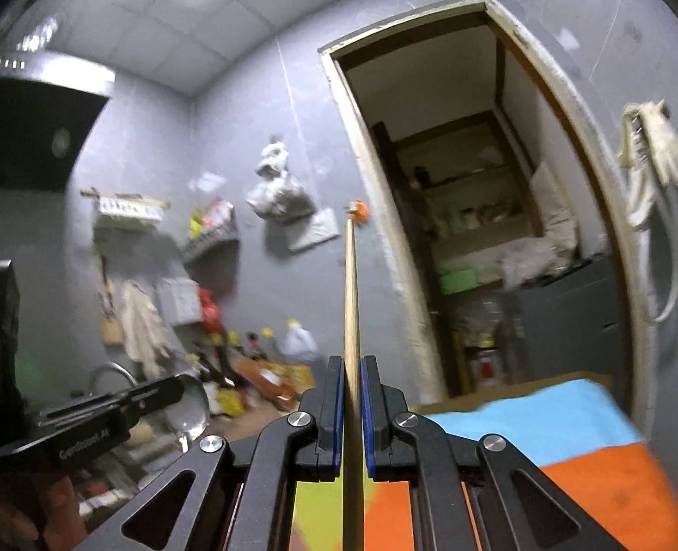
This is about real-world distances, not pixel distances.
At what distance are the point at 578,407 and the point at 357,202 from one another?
712mm

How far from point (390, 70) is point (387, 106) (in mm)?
358

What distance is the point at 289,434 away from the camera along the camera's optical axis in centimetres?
7.0

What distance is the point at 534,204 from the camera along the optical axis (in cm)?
154.2

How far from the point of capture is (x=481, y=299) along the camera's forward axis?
5.761ft

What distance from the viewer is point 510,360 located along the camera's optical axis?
1297 mm

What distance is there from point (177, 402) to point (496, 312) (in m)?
1.94

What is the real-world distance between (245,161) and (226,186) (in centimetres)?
13.2

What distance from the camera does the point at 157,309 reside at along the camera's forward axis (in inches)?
33.29

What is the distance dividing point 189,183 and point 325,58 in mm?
796

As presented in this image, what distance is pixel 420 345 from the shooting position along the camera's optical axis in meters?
0.75

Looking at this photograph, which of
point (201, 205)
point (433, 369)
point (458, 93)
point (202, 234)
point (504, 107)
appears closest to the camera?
point (433, 369)

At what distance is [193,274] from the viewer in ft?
3.42

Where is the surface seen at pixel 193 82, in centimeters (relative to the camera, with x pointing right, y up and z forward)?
(-79.0, 105.2, 112.3)

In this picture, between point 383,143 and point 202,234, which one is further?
point 383,143

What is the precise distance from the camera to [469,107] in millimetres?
1693

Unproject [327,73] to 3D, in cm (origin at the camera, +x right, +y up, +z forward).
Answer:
(-4.9, 75.3, 86.4)

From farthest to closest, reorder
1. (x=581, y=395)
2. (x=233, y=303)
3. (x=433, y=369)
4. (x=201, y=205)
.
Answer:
(x=201, y=205), (x=233, y=303), (x=433, y=369), (x=581, y=395)

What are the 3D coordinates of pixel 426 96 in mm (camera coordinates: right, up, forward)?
(620, 1315, 1704)

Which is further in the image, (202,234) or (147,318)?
(202,234)

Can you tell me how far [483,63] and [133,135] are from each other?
1994 millimetres

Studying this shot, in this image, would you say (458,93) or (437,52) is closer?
(437,52)

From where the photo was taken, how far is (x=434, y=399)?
72.1cm
